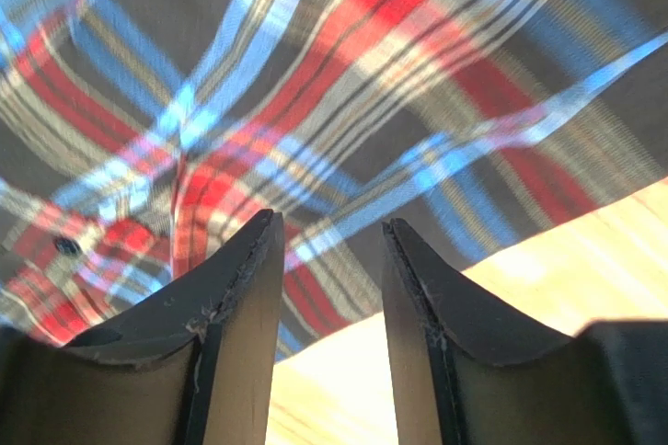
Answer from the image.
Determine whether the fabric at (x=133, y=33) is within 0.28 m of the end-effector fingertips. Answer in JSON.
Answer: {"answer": true}
